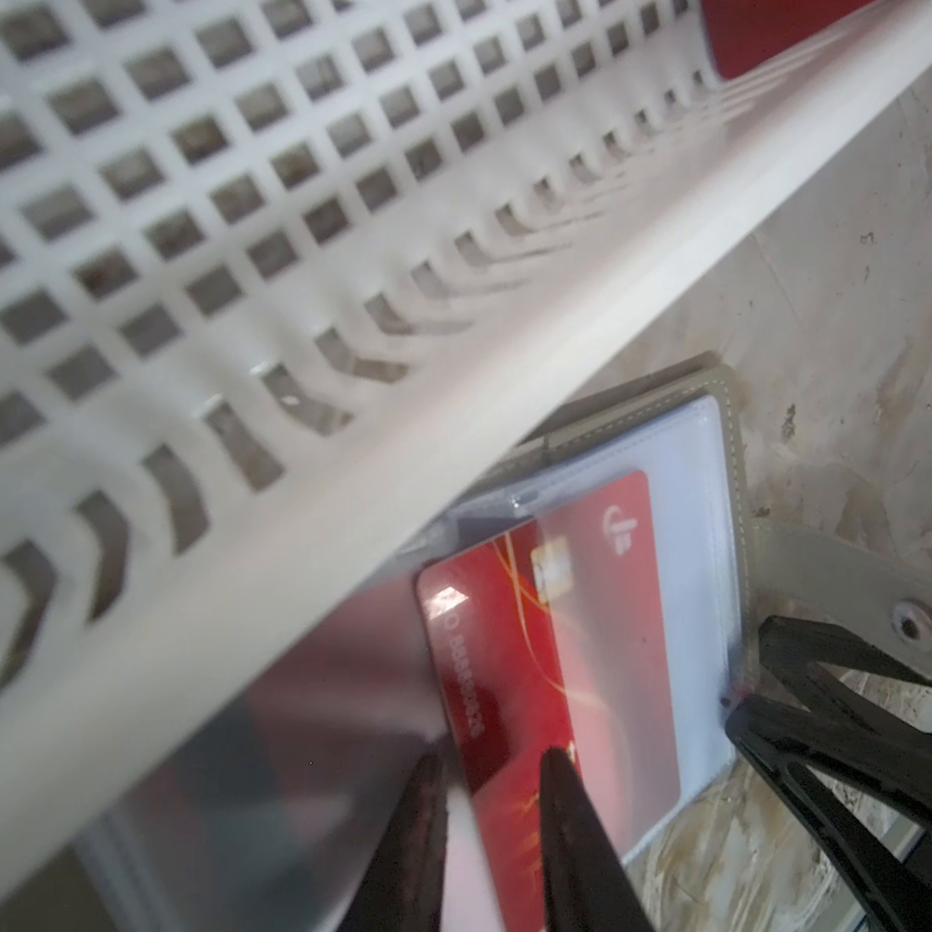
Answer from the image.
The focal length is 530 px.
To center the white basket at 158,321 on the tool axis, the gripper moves 45 mm left and 74 mm up.
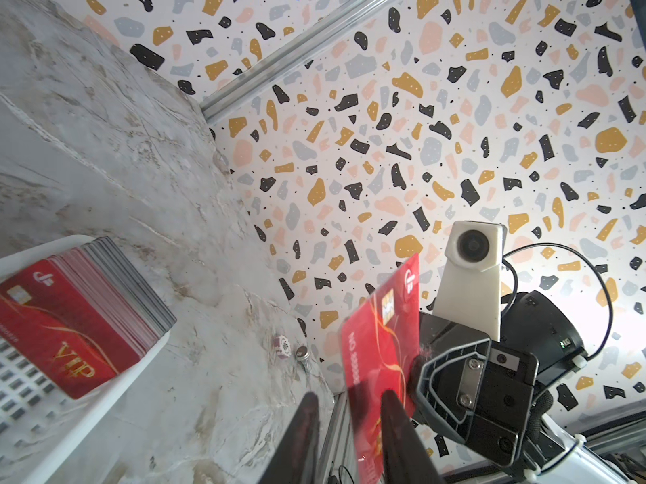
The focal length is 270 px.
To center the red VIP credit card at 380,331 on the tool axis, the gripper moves 11 mm right and 21 mm up.
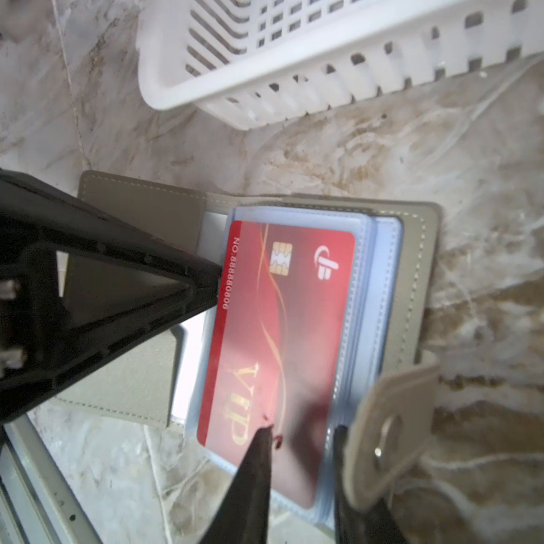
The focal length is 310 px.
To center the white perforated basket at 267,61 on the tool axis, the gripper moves 11 mm left and 99 mm up.
